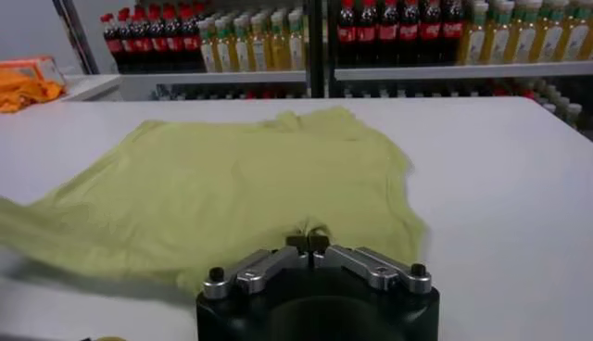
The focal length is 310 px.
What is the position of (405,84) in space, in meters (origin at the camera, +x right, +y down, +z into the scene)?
(0.451, -0.382, 1.310)

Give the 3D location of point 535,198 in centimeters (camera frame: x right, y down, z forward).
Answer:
(29.2, 3.0, 37.8)

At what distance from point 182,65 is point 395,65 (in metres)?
0.86

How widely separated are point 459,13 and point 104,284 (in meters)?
1.19

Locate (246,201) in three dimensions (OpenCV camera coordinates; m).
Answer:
(-0.073, 0.037, 0.414)

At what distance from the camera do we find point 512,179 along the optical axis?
1.360 feet

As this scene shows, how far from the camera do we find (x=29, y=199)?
460 millimetres

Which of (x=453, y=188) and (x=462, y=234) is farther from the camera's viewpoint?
(x=453, y=188)

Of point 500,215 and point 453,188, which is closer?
point 500,215

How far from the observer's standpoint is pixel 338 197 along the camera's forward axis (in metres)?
0.41

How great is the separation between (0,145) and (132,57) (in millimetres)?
806

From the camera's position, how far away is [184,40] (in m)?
1.22

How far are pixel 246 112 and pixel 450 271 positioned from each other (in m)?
0.52

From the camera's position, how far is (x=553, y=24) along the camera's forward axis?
3.172 feet

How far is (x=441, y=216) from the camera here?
365mm

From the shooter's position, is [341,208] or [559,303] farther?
[341,208]

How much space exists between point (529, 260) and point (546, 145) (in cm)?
26.8

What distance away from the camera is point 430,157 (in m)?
0.47

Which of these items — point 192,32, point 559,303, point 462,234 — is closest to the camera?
point 559,303

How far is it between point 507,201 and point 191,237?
0.39 m

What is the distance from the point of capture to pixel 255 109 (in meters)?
0.69

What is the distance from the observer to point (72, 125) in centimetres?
69.5

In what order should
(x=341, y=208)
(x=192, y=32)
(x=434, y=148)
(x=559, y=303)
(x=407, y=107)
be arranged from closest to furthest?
(x=559, y=303)
(x=341, y=208)
(x=434, y=148)
(x=407, y=107)
(x=192, y=32)
